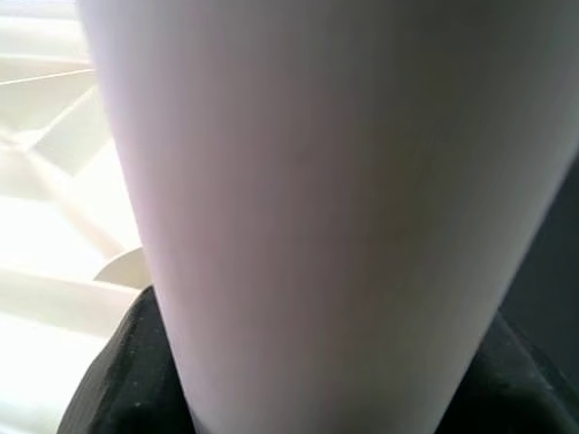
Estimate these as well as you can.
Prompt: What's the as-the-crow-flies distance from the surface at x=213, y=182 to the surface at x=154, y=382?
Response: 2.8 cm

Prompt: How far away does the surface at x=124, y=363 sit from the point where this was shot?
Response: 6.0 cm

Prompt: How far away does the surface at x=205, y=413 sit from the point where this was shot?
Response: 5.8 cm

